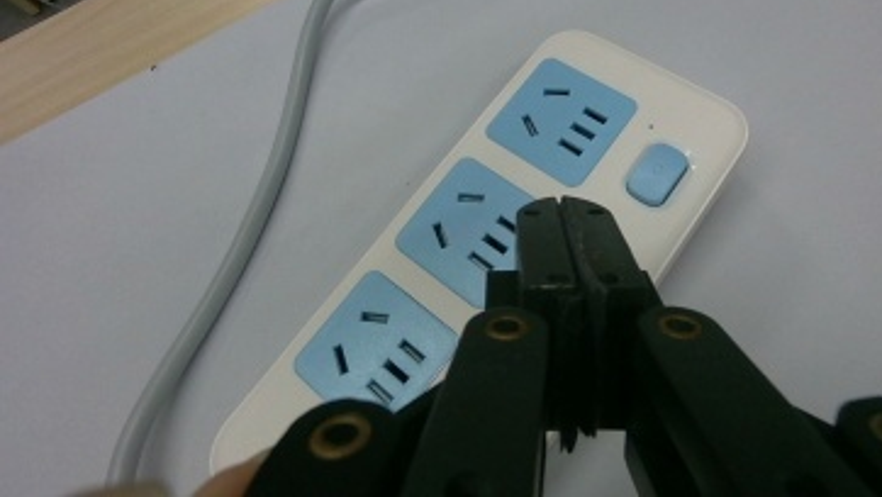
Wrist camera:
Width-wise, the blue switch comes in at 0.012 metres.
